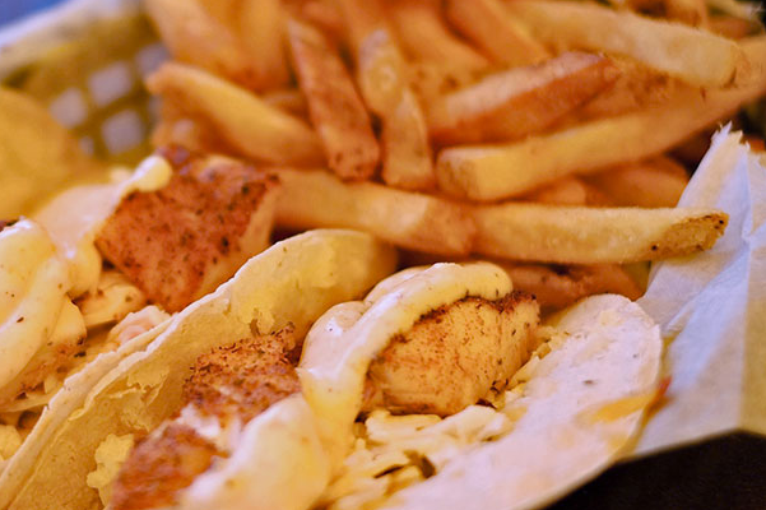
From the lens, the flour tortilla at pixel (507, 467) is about 9 inches away.
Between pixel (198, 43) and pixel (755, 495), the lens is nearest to pixel (755, 495).
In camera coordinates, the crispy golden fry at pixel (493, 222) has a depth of 12 inches.
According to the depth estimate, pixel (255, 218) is 12 inches from the camera.
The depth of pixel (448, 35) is 14 inches.
